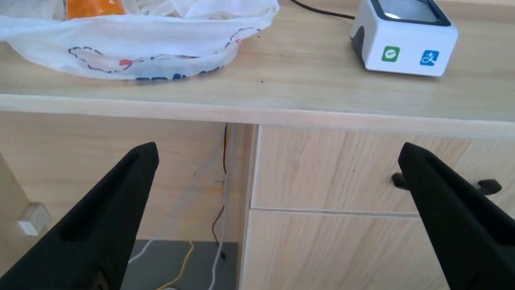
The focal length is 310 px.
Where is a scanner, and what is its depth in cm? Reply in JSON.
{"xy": [403, 30], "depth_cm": 33.6}
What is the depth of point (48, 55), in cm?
29.5
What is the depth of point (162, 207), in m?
1.076
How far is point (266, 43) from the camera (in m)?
0.407
